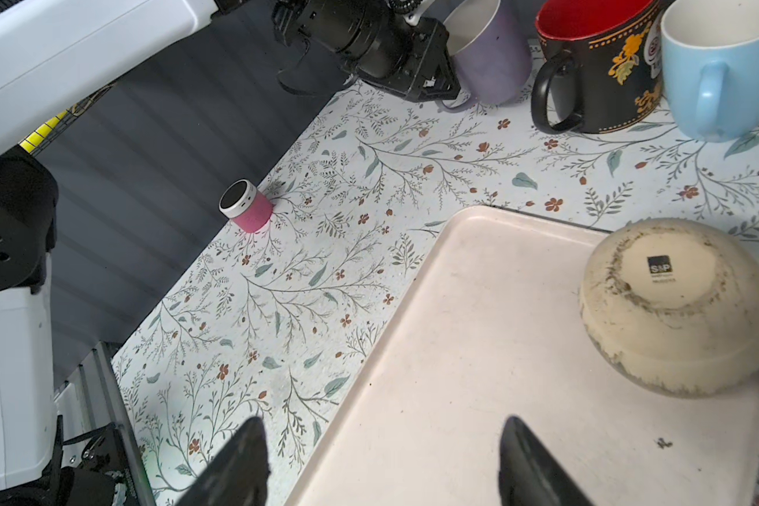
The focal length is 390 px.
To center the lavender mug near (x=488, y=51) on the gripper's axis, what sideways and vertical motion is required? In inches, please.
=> 4.0 in right, 2.0 in up.
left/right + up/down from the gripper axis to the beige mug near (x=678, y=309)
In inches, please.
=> 6.1 in right, 1.8 in down.
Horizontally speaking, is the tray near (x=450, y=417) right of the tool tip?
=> Yes.
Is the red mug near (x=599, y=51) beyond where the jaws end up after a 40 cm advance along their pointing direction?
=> No.
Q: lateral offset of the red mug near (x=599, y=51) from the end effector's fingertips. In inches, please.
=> 7.2 in right.
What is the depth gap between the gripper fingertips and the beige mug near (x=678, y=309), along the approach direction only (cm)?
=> 10.3 cm.
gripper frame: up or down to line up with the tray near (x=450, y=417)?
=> Down.
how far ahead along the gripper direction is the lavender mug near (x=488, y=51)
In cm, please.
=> 36.7 cm.
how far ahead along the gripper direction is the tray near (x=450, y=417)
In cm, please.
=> 15.4 cm.
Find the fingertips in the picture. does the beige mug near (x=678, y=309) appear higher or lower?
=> Higher.
